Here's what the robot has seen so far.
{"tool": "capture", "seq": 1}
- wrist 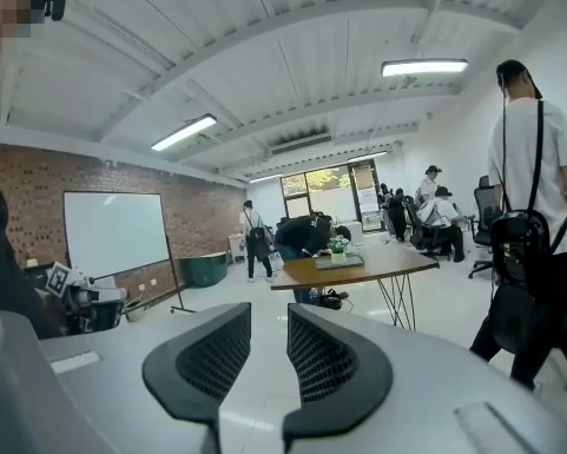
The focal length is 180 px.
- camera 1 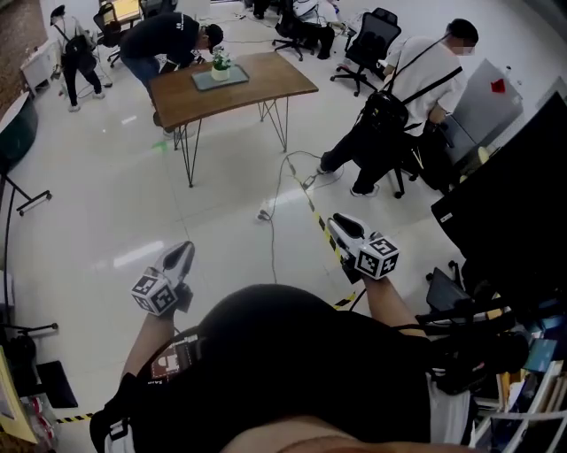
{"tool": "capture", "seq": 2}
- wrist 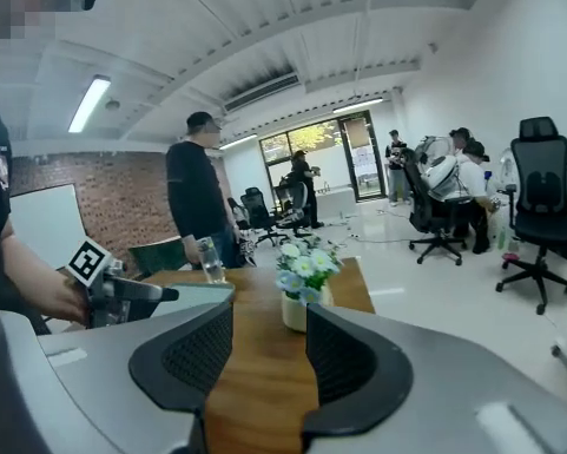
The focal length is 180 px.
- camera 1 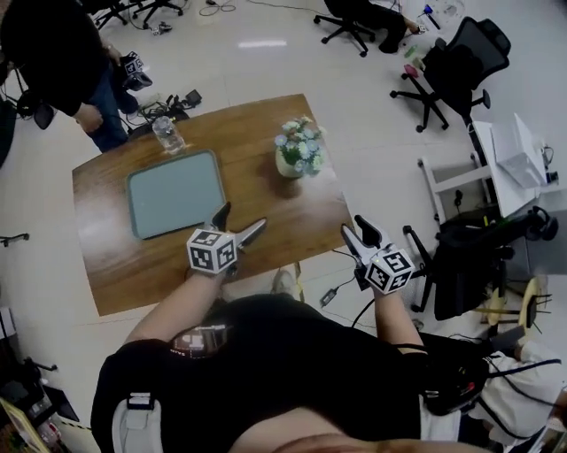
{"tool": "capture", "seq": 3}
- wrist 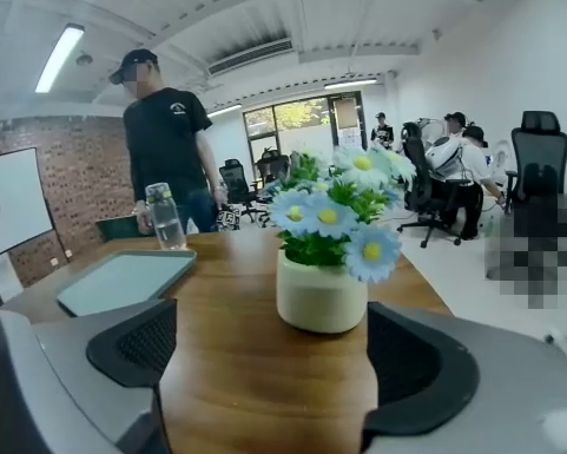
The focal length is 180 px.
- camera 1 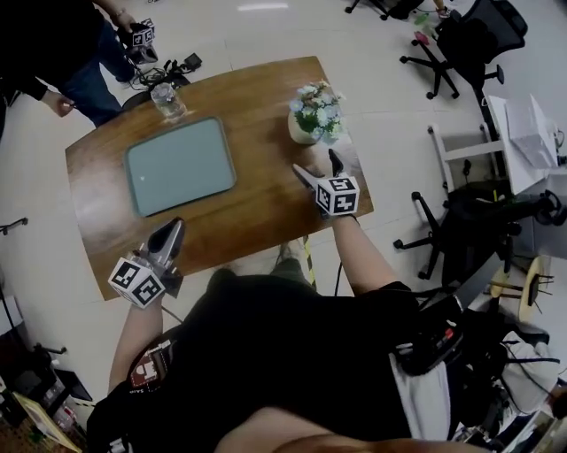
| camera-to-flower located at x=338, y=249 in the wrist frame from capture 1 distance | 1.23m. |
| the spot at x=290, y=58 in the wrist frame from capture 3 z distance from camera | 2.17m. |
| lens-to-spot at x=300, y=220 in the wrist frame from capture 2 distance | 2.74m. |
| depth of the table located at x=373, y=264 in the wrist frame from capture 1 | 1.11m. |
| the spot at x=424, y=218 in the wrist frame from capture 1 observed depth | 2.46m. |
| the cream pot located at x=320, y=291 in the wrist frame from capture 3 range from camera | 0.16m. |
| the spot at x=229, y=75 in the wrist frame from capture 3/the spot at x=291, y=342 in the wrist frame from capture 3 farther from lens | The spot at x=229, y=75 in the wrist frame from capture 3. |
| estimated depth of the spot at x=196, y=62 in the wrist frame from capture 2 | 1.66m. |
